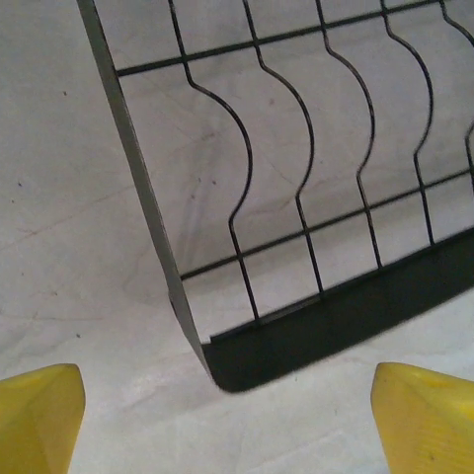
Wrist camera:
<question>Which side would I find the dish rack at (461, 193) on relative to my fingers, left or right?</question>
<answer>right</answer>
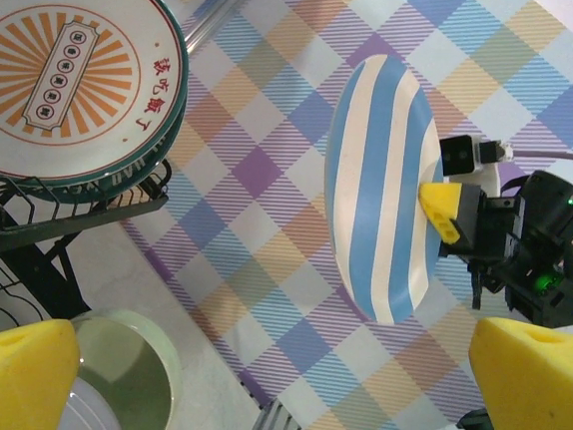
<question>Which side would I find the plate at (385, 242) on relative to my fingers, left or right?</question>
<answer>right</answer>
